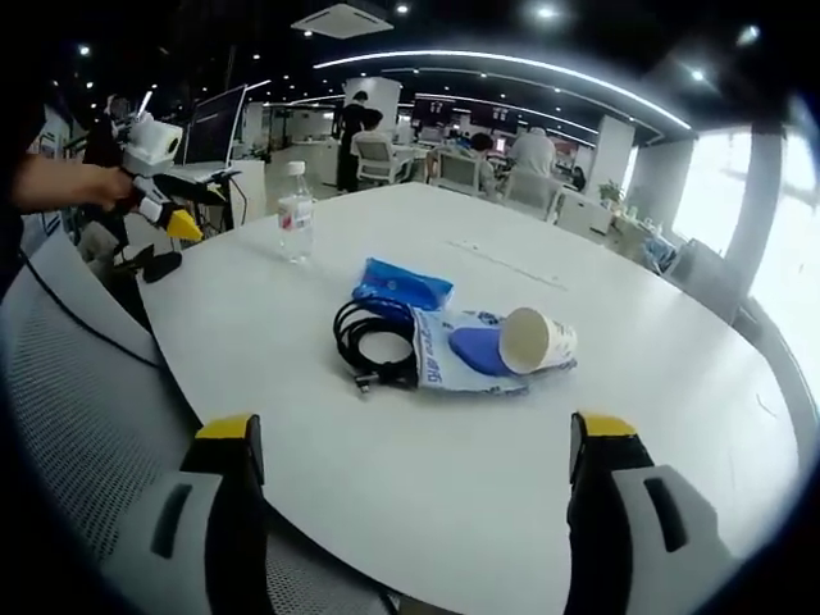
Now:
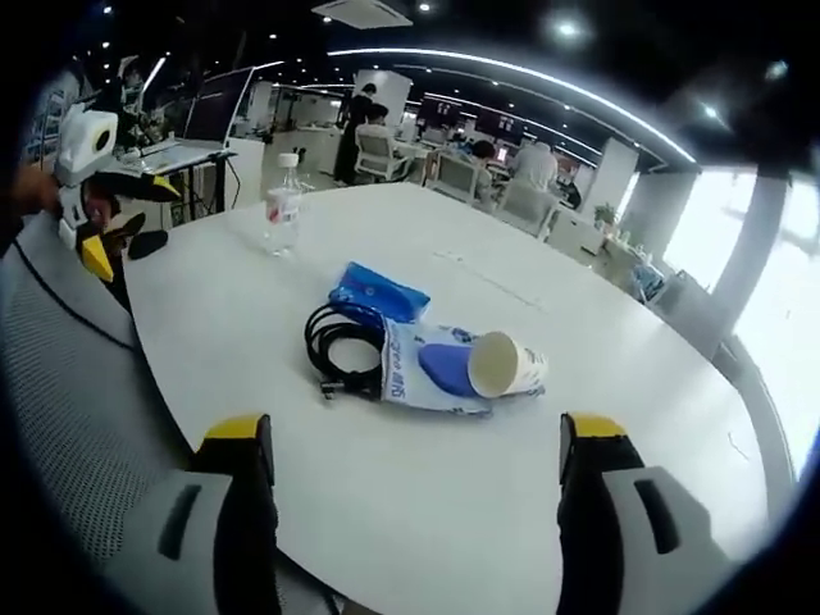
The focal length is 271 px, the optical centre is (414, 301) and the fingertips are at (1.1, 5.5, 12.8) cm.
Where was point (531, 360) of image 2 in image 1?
[561, 332]
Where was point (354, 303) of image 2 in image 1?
[378, 297]
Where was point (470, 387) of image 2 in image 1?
[504, 366]
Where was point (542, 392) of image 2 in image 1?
[574, 365]
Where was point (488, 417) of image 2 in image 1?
[525, 393]
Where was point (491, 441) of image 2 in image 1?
[528, 417]
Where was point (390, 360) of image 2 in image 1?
[422, 347]
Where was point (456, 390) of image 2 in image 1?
[490, 370]
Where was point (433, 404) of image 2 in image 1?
[470, 385]
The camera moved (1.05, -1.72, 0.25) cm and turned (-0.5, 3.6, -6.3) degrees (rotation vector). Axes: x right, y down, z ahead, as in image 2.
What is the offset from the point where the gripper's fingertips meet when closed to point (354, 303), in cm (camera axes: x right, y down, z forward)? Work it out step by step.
Match in image 1: (378, 297)
Lens distortion: small
Without the rotation = (378, 297) rotated by (0.5, -3.6, 6.3) degrees = (361, 290)
Parallax in y = 290 - 303 = -13 px
Pixels from centre = 290 - 301 = -11 px
Depth = (focal length × move down - pixels from centre × move ahead) / parallax = (271 × (-1.72) - (-11) × 0.25) / (-13) = (-466.12 - (-2.75)) / (-13) = -463.37 / (-13) = 35.6 cm
Right of the camera ≈ -8.1 cm
Down from the camera ≈ 0.1 cm
Offset = (right, down, depth) - fingertips = (-8.1, 0.1, 35.6) - (1.1, 5.5, 12.8) = (-9.2, -5.4, 22.8) cm
If I closed now, would that point be between the fingertips? no
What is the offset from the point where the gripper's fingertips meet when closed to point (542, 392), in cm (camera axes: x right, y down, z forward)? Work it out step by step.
Match in image 1: (574, 365)
Lens distortion: noticeable, but triangulation still works here
Without the rotation = (574, 365) rotated by (0.5, -3.6, 6.3) degrees = (544, 376)
Parallax in y = 376 - 392 = -16 px
Pixels from centre = 376 - 301 = 75 px
Depth = (focal length × move down - pixels from centre × move ahead) / parallax = (271 × (-1.72) - 75 × 0.25) / (-16) = (-466.12 - 18.75) / (-16) = -484.87 / (-16) = 30.3 cm
Right of the camera ≈ 16.3 cm
Down from the camera ≈ 11.5 cm
Offset = (right, down, depth) - fingertips = (16.3, 11.5, 30.3) - (1.1, 5.5, 12.8) = (15.2, 6.0, 17.5) cm
If I closed now, would that point be between the fingertips? no
